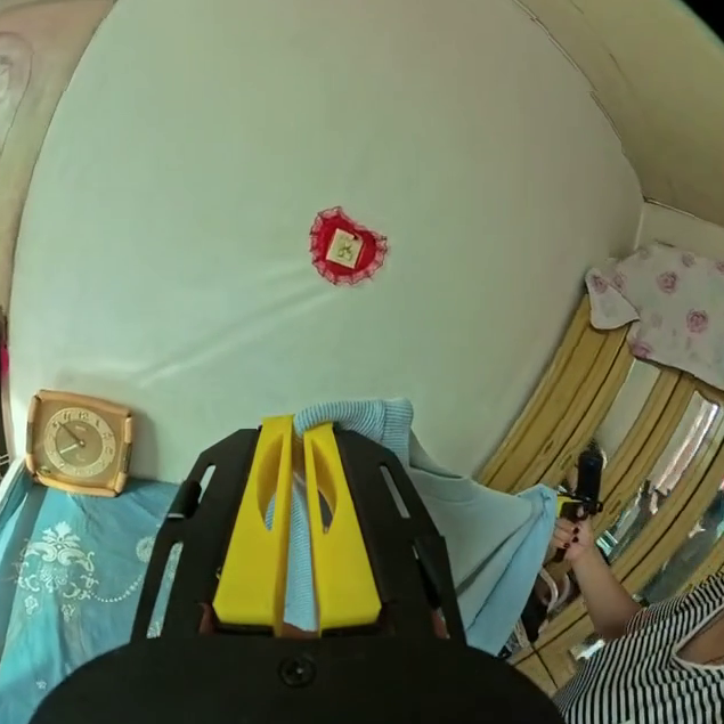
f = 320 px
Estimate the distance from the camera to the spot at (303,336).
Roughly 106.3 cm from the viewpoint.
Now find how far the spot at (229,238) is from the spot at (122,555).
Roughly 100.9 cm.
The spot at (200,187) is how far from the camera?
Around 77.1 cm.
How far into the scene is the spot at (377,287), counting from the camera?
About 111.5 cm.
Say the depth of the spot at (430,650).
Depth: 4.4 cm.
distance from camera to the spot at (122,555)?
Roughly 64.8 cm from the viewpoint.
